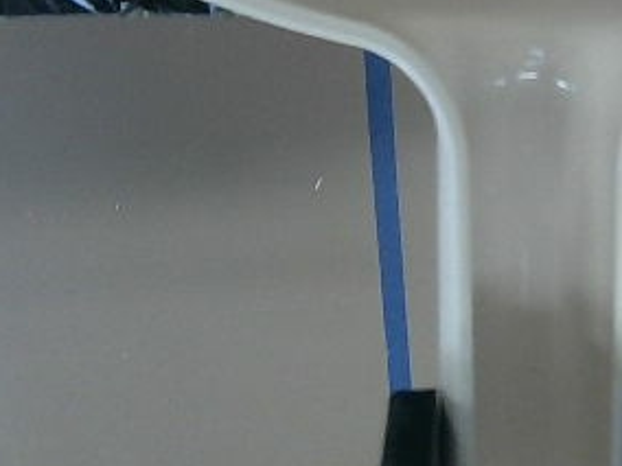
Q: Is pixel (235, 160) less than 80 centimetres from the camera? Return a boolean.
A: true
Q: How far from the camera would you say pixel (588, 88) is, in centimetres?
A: 15.0 centimetres
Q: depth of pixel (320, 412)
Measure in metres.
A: 0.461 metres
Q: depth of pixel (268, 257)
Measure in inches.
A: 17.0 inches
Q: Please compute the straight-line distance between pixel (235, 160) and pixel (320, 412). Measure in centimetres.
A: 12.2 centimetres
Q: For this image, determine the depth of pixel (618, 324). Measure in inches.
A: 5.8 inches
